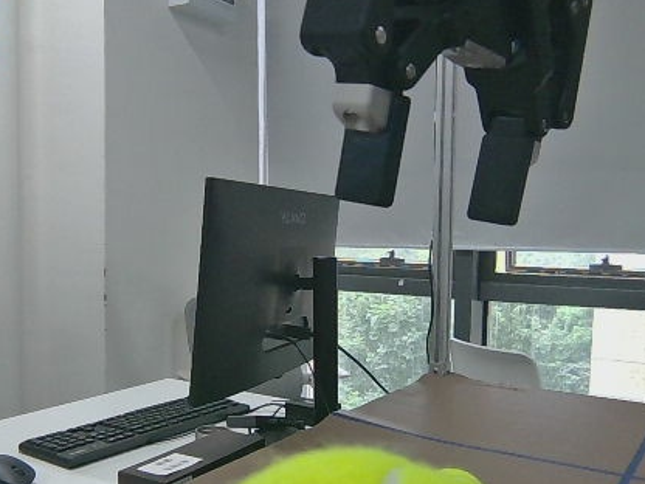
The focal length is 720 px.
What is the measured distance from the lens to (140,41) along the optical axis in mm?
2448

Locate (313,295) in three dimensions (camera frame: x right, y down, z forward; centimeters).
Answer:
(-1.4, 8.9, 119.6)

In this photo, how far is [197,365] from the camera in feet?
3.165

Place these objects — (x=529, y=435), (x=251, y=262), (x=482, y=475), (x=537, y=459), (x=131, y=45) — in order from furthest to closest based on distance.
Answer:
(x=131, y=45)
(x=251, y=262)
(x=529, y=435)
(x=537, y=459)
(x=482, y=475)

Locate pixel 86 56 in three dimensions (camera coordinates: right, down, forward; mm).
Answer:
(-767, -601, 2332)

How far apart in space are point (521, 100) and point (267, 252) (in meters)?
0.832

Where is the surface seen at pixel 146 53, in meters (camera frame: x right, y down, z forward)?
(-0.602, -0.644, 2.471)

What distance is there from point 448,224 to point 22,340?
1739 mm

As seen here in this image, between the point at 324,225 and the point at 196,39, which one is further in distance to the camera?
the point at 196,39

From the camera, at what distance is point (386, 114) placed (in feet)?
0.846

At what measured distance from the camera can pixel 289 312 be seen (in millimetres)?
1222

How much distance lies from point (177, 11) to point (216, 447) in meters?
1.971

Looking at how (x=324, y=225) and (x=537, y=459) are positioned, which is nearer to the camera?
(x=537, y=459)

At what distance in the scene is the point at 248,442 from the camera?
1.043m

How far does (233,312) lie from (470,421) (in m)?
0.382

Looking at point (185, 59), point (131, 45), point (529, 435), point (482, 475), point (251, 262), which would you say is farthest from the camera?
point (185, 59)

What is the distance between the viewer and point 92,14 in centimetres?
231.7

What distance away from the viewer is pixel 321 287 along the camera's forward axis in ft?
3.875

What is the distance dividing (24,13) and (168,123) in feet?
1.967

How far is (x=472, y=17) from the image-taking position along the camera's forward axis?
10.93 inches

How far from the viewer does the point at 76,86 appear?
2.352m

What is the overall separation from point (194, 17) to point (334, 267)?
1.793 metres

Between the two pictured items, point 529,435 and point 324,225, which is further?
point 324,225
